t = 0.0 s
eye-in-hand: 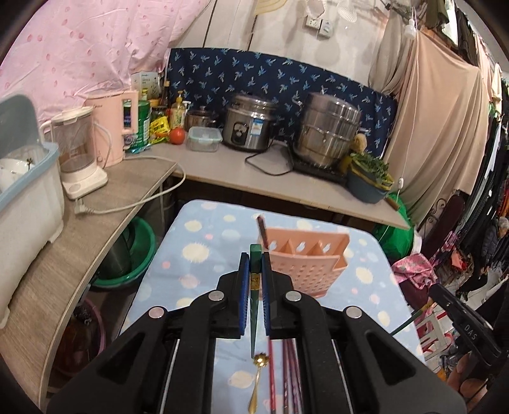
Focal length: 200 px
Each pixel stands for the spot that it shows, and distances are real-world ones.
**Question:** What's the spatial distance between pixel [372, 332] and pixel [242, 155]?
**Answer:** about 0.882 m

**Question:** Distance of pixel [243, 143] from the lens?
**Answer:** about 0.867 m

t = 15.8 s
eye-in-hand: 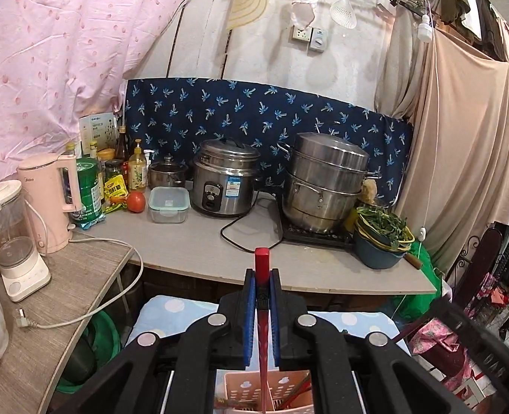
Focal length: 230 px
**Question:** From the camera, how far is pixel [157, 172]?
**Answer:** about 0.924 m

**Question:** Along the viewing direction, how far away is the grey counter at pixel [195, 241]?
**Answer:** about 0.694 m

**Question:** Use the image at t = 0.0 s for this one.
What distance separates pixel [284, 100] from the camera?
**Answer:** about 1.002 m

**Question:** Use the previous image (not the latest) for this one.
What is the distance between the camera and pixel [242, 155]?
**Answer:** about 0.878 m

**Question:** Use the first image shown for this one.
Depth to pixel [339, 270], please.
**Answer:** about 0.338 m

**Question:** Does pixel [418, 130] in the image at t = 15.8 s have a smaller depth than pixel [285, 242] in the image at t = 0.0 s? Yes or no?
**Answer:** no

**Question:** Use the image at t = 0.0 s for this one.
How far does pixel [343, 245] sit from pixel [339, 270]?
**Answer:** about 0.058 m

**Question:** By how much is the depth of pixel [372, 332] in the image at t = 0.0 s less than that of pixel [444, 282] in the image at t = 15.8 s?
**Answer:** 0.859 m

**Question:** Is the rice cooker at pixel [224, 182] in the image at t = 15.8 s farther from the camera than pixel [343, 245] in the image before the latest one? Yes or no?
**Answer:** yes

